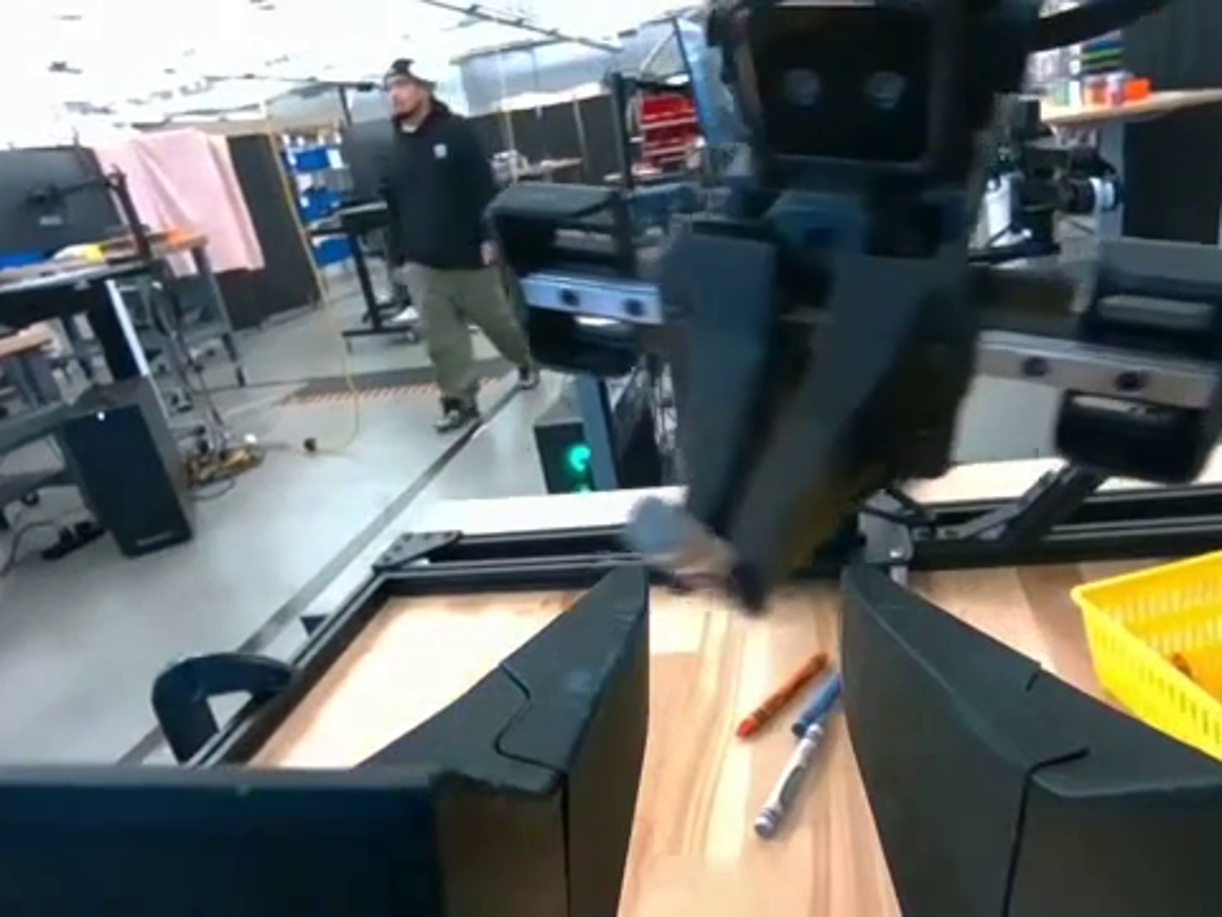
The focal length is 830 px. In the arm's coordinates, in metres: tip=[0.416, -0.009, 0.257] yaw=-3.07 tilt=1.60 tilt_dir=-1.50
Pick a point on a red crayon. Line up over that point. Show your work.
Red crayon: at (810, 671)
Where the gripper would land: below the picture
Error right in the picture: about 0.035 m
Error up in the picture: about 0.353 m
Picture right, in the arm's axes = (cos(yaw), sin(yaw)) = (cos(-3.07), sin(-3.07)) = (-0.997, -0.072)
Picture up, in the arm's axes = (-sin(yaw), cos(yaw)) = (0.072, -0.997)
Move = error right * picture right + error up * picture up = 0.035 * (-0.997, -0.072) + 0.353 * (0.072, -0.997) = (-0.009, -0.354) m
New position = tip + move = (0.416, -0.009) + (-0.009, -0.354) = (0.407, -0.363) m
Length of the move = sqrt((-0.009)^2 + (-0.354)^2) = 0.354 m
Lined up before the move (within 0.02 m)? 0.354 >= 0.02, so no
